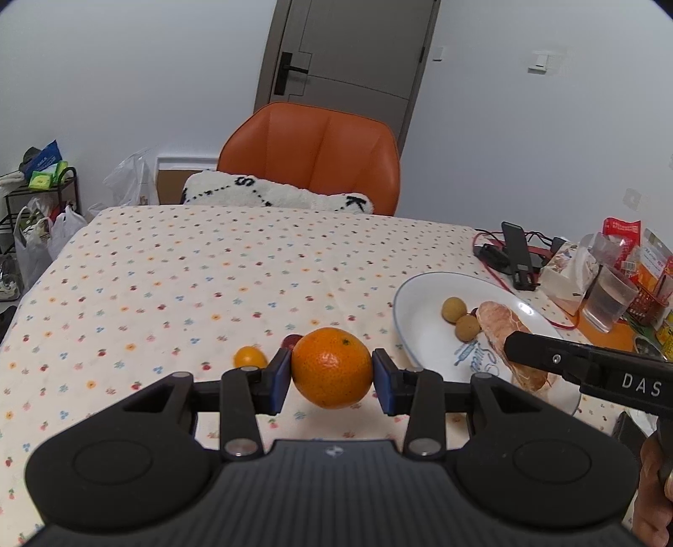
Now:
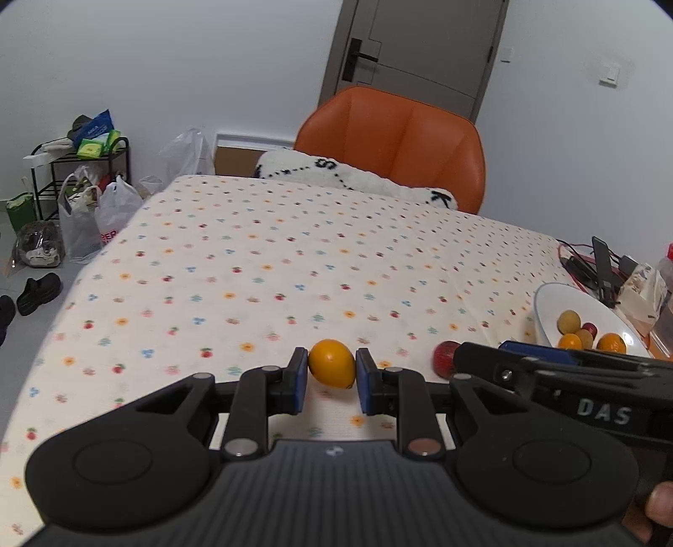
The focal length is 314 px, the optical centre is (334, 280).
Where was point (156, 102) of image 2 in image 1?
[99, 130]
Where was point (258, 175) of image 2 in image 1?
[184, 198]
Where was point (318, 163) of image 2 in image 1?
[237, 181]
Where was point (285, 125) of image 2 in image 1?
[222, 143]
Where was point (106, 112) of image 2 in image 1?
[54, 142]
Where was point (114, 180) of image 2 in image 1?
[63, 210]
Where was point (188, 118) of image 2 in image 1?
[130, 144]
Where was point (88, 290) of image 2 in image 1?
[27, 312]
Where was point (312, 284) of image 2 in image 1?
[190, 295]
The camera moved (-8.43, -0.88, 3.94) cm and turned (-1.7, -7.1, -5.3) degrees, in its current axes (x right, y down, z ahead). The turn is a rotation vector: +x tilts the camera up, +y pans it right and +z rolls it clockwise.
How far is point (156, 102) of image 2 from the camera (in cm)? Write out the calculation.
In image 1: (99, 130)
Lens distortion: too large to triangulate
Estimated depth ~ 123.6 cm
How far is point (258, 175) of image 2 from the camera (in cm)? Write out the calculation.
In image 1: (184, 198)
Lens distortion: too large to triangulate
Estimated depth ~ 68.8 cm
